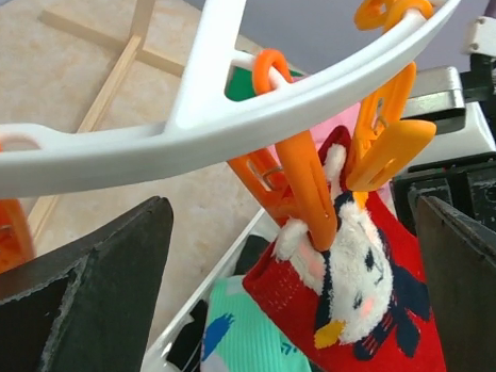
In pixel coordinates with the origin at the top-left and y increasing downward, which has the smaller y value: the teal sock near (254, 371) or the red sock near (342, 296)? The red sock.
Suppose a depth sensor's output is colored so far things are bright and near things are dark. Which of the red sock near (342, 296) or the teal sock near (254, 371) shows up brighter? The teal sock.
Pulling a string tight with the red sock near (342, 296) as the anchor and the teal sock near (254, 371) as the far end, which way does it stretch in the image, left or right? Left.
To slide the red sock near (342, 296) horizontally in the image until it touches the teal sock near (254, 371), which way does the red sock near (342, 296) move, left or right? Left.
